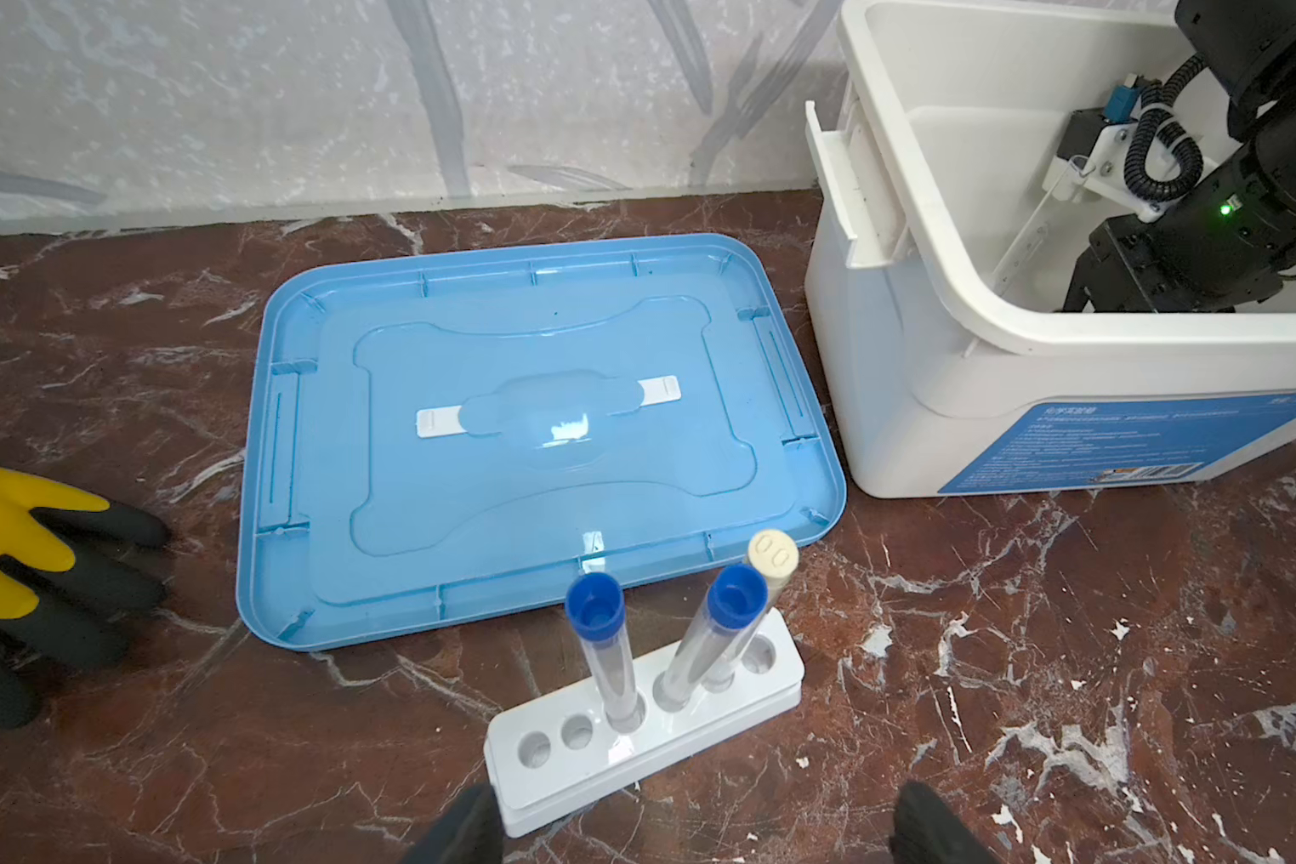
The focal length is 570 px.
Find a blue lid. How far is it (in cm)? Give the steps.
Location: (545, 413)
Edge pixels: (245, 472), (803, 367)
Apparent size = √((803 − 245)² + (472 − 367)²) = 568 px
Actual size ≈ 34.3 cm
Distance from the camera = focal length × actual size ÷ apparent size = 570 × 34.3 ÷ 568 = 34.4 cm
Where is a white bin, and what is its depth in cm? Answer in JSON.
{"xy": [987, 392], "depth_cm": 25.7}
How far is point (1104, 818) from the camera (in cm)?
30.2
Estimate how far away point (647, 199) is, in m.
0.48
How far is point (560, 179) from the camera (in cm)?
48.9
